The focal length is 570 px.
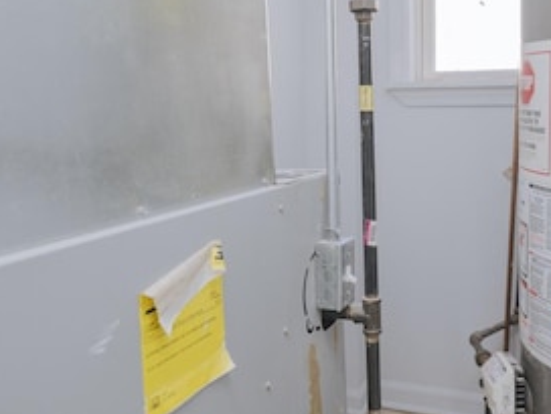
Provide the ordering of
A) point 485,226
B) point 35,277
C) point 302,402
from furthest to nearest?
point 485,226, point 302,402, point 35,277

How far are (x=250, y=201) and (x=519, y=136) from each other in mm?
641

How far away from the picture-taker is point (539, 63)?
3.06 ft

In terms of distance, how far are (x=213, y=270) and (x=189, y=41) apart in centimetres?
24

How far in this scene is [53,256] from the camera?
18.4 inches

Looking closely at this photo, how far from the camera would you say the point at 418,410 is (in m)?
1.81

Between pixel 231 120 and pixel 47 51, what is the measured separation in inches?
9.6

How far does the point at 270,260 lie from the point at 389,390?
1.29 metres

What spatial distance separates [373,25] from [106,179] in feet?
4.43

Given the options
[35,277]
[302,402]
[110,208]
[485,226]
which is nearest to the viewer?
[35,277]

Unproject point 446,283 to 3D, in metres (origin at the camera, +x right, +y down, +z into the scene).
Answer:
(0.53, 0.23, 1.71)

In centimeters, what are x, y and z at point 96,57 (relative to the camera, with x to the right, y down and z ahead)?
(-15, -13, 50)

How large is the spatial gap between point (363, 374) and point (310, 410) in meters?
1.06

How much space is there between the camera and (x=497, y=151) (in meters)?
1.57

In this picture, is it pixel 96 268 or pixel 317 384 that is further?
pixel 317 384

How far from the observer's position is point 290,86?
5.68 feet

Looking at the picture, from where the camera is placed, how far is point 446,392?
69.3 inches

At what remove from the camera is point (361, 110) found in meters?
1.24

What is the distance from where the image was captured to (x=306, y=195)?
31.8 inches

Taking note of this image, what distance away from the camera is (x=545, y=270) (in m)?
0.97

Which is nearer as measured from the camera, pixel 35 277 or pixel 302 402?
pixel 35 277

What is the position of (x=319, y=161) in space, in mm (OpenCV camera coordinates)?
(154, -156, 1877)

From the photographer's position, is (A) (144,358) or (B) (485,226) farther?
(B) (485,226)
